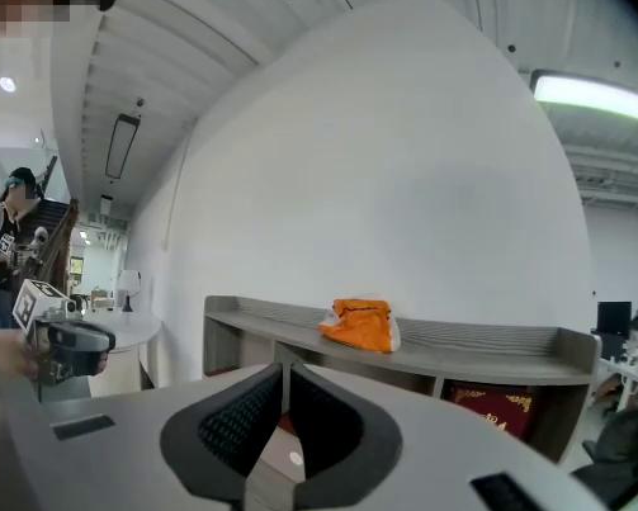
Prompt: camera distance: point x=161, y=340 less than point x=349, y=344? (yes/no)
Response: no

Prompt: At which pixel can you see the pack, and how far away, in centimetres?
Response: x=362, y=325, 33.1 cm

